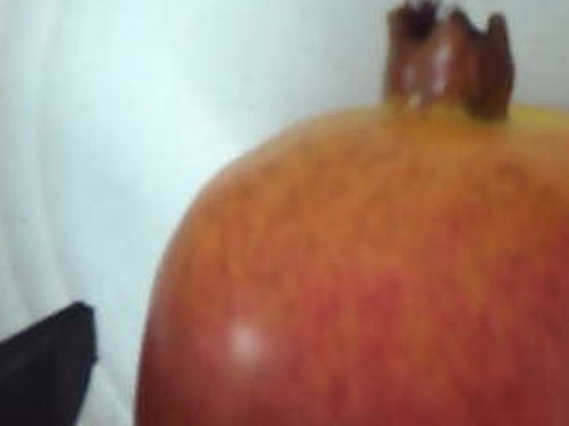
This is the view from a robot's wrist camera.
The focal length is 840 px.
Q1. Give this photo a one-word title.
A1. Pomegranate

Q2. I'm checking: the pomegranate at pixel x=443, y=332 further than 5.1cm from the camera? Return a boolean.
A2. true

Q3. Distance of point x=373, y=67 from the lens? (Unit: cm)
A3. about 14.1cm

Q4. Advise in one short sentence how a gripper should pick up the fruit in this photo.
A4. Grip it gently around its rounded sides and avoid pulling on the brittle crown.

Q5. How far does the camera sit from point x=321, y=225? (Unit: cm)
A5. about 8.3cm

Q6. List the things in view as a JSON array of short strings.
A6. ["pomegranate", "smooth white surface", "black gripper finger"]

